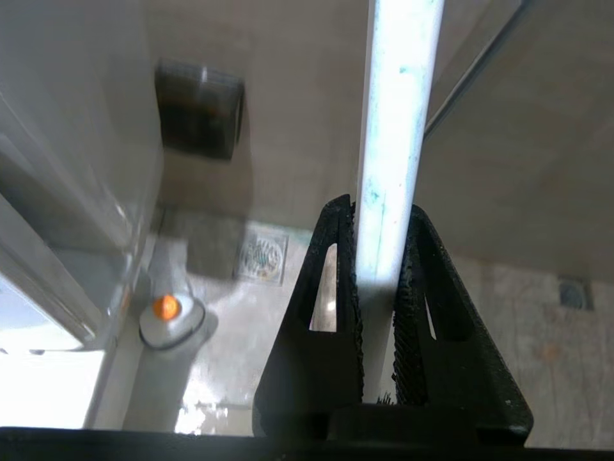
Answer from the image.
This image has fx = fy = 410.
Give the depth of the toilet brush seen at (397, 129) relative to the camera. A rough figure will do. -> approximately 0.08 meters
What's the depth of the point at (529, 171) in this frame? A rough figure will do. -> approximately 0.58 meters
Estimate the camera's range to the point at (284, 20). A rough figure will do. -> approximately 0.41 meters
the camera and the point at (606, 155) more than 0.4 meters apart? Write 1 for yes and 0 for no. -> 1
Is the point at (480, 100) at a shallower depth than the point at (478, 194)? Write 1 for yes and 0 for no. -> 1
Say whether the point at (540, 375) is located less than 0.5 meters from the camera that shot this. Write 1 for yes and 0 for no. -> 0
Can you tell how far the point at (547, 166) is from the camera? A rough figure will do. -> approximately 0.57 meters
